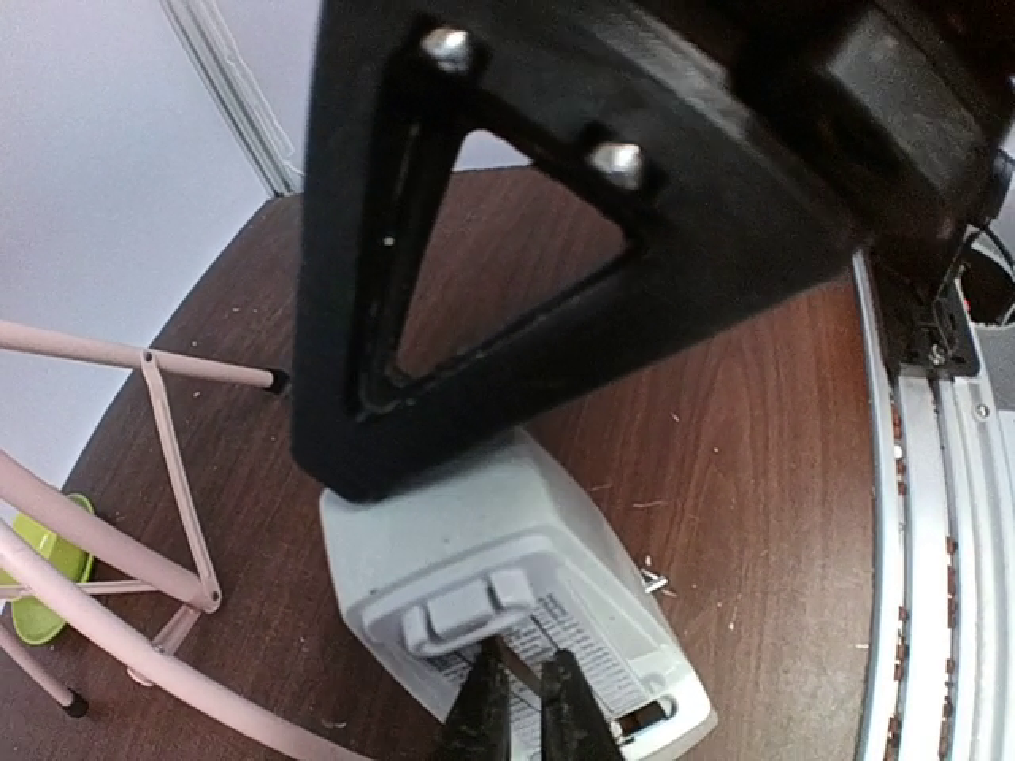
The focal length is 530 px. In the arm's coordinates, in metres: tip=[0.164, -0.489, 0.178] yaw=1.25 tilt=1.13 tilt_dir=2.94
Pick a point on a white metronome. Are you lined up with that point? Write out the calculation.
White metronome: pixel (498, 547)
Spot straight below the gripper: (526, 673)
Offset right in the image ≈ 0.004 m
Offset up in the image ≈ 0.014 m
Image right, in the arm's axes = (cos(yaw), sin(yaw)) = (cos(1.25), sin(1.25)) = (0.315, 0.949)
Image up, in the arm's axes = (-sin(yaw), cos(yaw)) = (-0.949, 0.315)
Move = offset right · image right + offset up · image up = 0.004 · (0.315, 0.949) + 0.014 · (-0.949, 0.315) = (-0.012, 0.008) m
New position = tip + move = (0.164, -0.489) + (-0.012, 0.008) = (0.152, -0.481) m
Length of the move = √((-0.012)² + 0.008²) = 0.014 m
Lined up (within 0.02 m)? 0.014 < 0.02, so yes
